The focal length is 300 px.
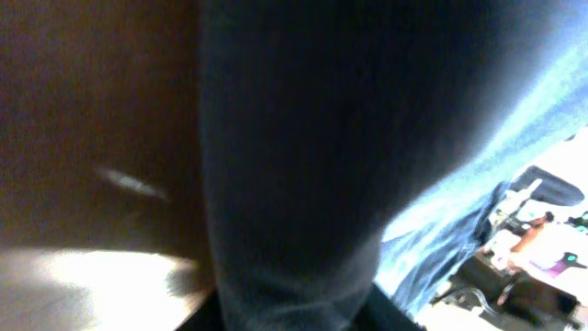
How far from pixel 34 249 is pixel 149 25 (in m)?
0.041

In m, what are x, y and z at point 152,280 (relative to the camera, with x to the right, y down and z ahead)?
(-0.035, 0.028, 0.072)

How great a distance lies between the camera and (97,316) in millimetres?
67

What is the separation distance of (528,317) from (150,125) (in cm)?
50.5

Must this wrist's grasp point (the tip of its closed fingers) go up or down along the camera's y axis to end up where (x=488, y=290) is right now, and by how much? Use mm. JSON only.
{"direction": "down", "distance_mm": 144}

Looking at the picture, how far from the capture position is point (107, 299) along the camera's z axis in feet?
0.215

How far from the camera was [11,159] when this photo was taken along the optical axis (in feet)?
0.127

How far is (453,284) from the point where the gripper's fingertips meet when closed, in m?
0.461

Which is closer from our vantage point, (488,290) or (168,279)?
(168,279)

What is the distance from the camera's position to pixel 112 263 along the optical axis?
6.1cm

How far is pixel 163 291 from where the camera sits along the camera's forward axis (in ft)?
0.253

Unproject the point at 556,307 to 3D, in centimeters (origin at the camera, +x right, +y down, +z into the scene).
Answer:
(32.6, 17.7, 37.0)

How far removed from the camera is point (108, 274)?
6.2 cm

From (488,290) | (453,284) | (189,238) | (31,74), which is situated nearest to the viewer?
(31,74)

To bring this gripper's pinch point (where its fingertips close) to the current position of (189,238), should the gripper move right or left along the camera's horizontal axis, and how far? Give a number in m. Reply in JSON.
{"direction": "left", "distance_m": 0.025}

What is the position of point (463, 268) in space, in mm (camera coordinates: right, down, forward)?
(253, 155, 449)

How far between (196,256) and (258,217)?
0.020 meters

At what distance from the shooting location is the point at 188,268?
0.078 metres

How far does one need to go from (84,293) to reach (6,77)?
0.046 m

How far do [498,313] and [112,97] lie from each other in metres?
0.524

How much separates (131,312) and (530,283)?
0.509m

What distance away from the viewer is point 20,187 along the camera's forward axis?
0.041 m

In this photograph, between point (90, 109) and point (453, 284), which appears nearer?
point (90, 109)

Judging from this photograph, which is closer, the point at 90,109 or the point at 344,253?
the point at 90,109

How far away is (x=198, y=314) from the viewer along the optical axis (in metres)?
0.061

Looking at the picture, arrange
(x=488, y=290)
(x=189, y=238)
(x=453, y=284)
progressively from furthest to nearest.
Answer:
(x=453, y=284) > (x=488, y=290) > (x=189, y=238)

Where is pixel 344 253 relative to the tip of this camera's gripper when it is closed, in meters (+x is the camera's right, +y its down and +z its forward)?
(0.013, -0.011, -0.018)
